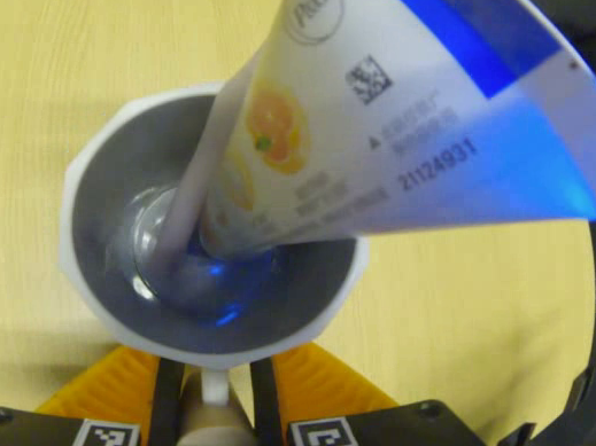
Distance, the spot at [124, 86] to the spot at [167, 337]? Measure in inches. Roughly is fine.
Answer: Just about 8 inches.
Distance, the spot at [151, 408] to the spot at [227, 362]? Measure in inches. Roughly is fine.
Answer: Just about 1 inch.
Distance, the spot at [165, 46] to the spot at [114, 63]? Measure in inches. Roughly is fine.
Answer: Just about 2 inches.
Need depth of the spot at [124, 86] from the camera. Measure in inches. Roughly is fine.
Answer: The camera is 9 inches from the spot at [124, 86].
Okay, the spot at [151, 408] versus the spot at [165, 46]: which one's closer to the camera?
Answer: The spot at [151, 408], by the look of it.
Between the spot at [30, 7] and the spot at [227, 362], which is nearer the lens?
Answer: It looks like the spot at [227, 362] is nearer.
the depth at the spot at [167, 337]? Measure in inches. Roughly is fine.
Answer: The depth is 4 inches.
